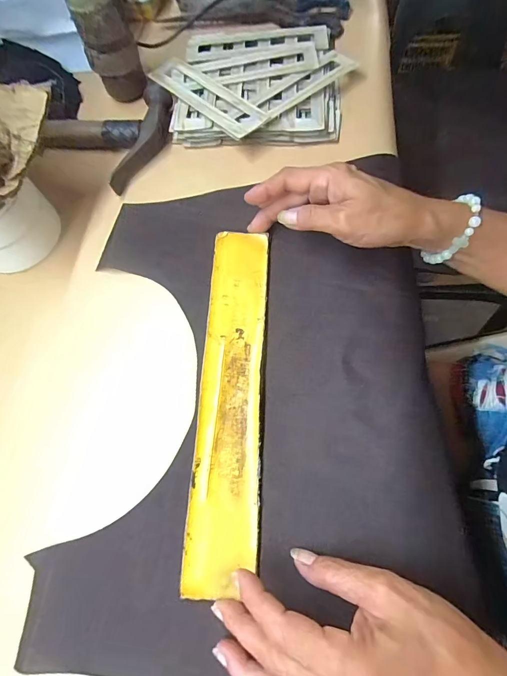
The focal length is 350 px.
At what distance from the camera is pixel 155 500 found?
24.4 cm

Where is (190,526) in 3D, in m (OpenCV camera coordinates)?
(-0.042, 0.125, 0.233)

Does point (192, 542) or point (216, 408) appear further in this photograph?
point (216, 408)

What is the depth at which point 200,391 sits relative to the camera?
0.871 feet

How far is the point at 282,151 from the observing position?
353mm

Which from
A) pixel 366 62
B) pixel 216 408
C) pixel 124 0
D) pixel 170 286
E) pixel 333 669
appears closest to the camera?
pixel 333 669

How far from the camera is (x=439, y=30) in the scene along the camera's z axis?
2.210ft

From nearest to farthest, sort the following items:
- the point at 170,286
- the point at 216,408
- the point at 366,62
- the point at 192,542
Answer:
the point at 192,542
the point at 216,408
the point at 170,286
the point at 366,62

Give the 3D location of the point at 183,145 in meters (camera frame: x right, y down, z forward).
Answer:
(-0.072, -0.199, 0.363)

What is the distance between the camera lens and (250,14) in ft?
1.367

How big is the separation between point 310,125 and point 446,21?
57.8 centimetres

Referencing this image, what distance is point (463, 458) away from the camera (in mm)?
347

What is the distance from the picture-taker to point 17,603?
24.7 centimetres

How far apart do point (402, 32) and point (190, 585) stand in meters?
0.925

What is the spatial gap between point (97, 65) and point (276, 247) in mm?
270

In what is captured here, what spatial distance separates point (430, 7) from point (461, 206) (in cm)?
63.1

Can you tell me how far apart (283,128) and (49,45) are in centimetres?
29.2

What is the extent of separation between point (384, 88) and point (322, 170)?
20.9cm

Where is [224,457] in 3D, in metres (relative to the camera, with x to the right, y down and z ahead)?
(-0.021, 0.084, 0.247)

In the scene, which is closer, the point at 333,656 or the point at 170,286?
the point at 333,656

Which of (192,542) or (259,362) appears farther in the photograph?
(259,362)

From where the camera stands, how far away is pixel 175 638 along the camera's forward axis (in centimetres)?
21.3

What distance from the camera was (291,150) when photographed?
35.1 centimetres
